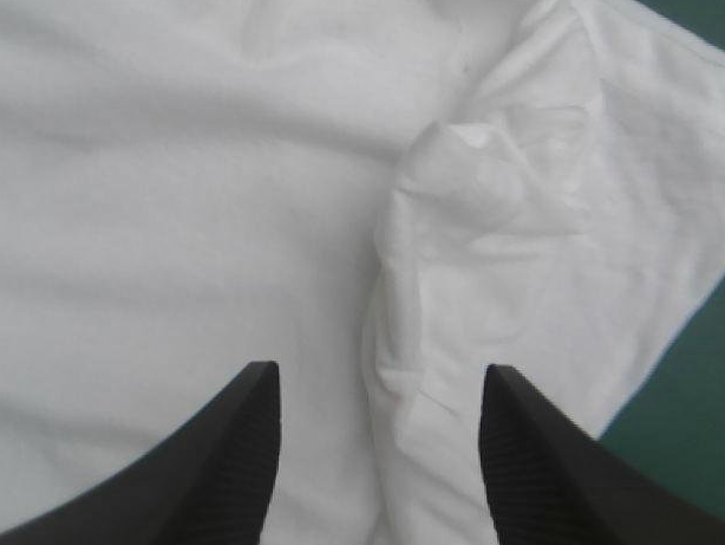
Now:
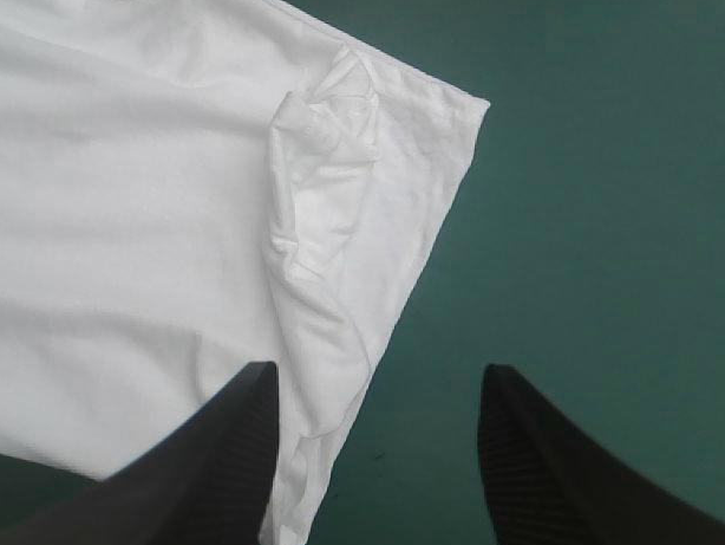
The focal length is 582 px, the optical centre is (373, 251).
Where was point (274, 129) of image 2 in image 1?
[398, 194]
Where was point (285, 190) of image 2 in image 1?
[409, 293]
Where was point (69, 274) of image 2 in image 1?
[76, 358]
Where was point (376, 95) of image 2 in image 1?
[599, 89]
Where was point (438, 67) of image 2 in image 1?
out of view
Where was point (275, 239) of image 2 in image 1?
[385, 371]
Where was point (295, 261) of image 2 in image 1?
[417, 402]
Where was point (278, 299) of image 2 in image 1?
[382, 454]
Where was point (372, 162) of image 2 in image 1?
[573, 231]
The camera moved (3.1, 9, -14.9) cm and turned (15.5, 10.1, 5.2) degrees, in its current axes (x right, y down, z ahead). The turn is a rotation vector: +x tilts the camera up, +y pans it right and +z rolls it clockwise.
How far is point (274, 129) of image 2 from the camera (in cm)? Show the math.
In image 1: (398, 194)
Lens distortion: small
Corrected for the turn = (398, 194) rotated by (-15.5, -10.1, -5.2) degrees = (296, 356)
Parallax in y = 356 - 129 = 227 px
Pixels from centre = 356 - 251 = 105 px
Depth = (focal length · move down - pixels from centre · move ahead) / parallax = (582 · 9 - 105 · (-14.9)) / 227 = (5238 - (-1564.5)) / 227 = 6802.5 / 227 = 30.0 cm
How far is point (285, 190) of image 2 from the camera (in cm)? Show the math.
In image 1: (409, 293)
Lens distortion: small
Corrected for the turn = (409, 293) rotated by (-15.5, -10.1, -5.2) degrees = (316, 460)
Parallax in y = 460 - 190 = 270 px
Pixels from centre = 460 - 251 = 209 px
Depth = (focal length · move down - pixels from centre · move ahead) / parallax = (582 · 9 - 209 · (-14.9)) / 270 = (5238 - (-3114.1)) / 270 = 8352.1 / 270 = 30.9 cm
